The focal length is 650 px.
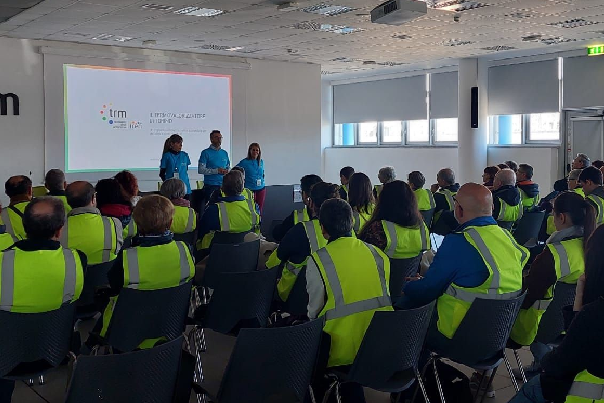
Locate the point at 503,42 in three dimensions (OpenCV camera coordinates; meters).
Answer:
(3.61, -2.85, 11.53)

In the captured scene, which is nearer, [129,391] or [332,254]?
[129,391]

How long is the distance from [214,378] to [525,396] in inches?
91.0

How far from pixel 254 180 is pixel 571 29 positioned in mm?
5498

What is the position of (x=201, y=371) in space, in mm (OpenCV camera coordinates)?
(-645, 1089, 4201)

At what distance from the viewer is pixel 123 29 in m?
10.1

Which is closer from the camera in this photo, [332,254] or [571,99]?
[332,254]

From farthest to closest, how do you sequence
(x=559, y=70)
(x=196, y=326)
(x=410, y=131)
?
(x=410, y=131) → (x=559, y=70) → (x=196, y=326)

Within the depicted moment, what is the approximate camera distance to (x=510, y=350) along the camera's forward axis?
4.98 m

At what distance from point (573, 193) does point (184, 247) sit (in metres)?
2.27

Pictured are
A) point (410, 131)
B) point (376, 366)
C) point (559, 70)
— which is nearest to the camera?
point (376, 366)

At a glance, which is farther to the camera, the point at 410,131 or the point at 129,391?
the point at 410,131

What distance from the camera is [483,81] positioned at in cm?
1386

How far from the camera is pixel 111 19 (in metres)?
9.28

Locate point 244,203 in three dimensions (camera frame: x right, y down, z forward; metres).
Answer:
(-0.50, 0.02, 5.70)

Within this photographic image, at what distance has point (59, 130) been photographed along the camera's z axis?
11.4 meters

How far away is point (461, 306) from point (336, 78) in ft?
49.0

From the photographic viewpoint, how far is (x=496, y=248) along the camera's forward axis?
3241mm

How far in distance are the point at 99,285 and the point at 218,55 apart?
9.26 m

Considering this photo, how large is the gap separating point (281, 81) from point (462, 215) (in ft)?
36.0

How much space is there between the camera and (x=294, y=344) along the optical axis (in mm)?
2725

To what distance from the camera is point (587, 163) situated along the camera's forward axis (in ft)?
26.6

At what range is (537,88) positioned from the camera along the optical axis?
1305 cm
